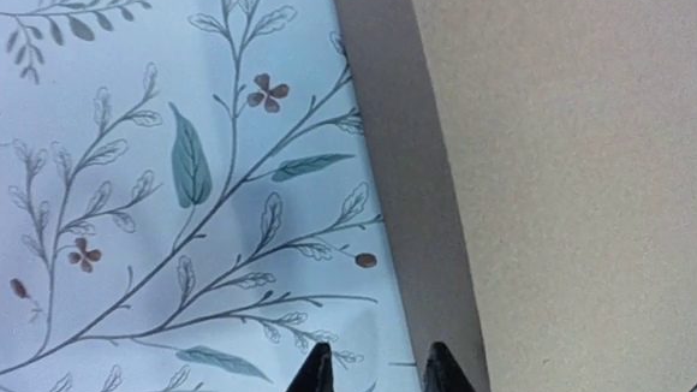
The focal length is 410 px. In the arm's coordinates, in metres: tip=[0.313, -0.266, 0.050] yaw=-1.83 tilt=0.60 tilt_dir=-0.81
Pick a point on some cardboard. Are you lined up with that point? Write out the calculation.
Cardboard: pixel (529, 12)
Where the gripper would land, going straight down: (333, 306)
Gap right in the image ≈ 0.039 m
Gap up in the image ≈ 0.090 m
Image right, in the arm's axes = (cos(yaw), sin(yaw)) = (cos(-1.83), sin(-1.83)) = (-0.256, -0.967)
Image up, in the arm's axes = (-sin(yaw), cos(yaw)) = (0.967, -0.256)
Move = gap right × image right + gap up × image up = 0.039 × (-0.256, -0.967) + 0.090 × (0.967, -0.256) = (0.077, -0.061) m
Goal = tip + move = (0.313, -0.266) + (0.077, -0.061) = (0.390, -0.327) m
Length of the move = √(0.077² + (-0.061)²) = 0.098 m
Lined up (within 0.02 m)? 0.098 ≥ 0.02, so no
